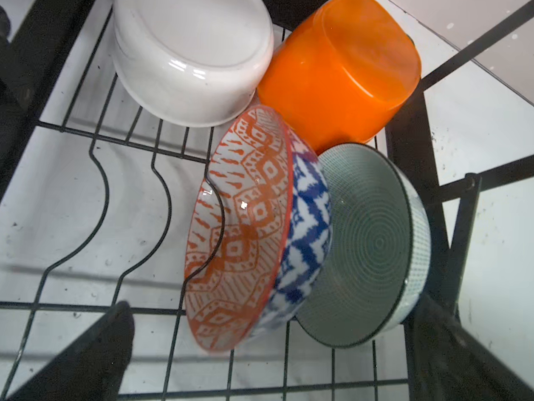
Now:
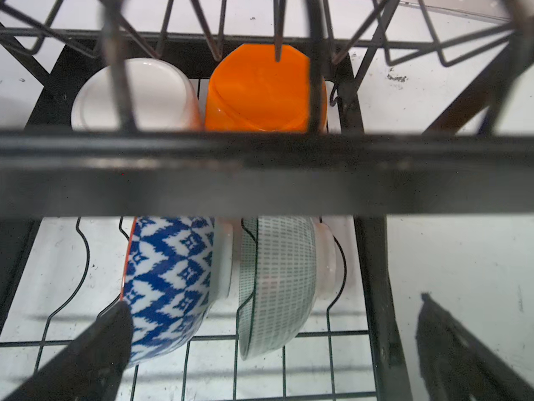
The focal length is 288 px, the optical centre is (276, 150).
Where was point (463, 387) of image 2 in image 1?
on the gripper
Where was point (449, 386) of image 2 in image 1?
on the gripper
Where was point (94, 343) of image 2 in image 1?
on the gripper
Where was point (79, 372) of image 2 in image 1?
on the gripper
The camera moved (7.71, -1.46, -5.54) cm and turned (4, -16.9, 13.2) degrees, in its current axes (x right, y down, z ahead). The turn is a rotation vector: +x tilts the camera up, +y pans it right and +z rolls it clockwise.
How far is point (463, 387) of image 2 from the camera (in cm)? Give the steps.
Match in image 1: it moves with the camera, so can't triangulate
Estimated depth ≈ 7.3 cm
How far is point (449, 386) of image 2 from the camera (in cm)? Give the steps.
Match in image 1: it moves with the camera, so can't triangulate
Estimated depth ≈ 7.9 cm
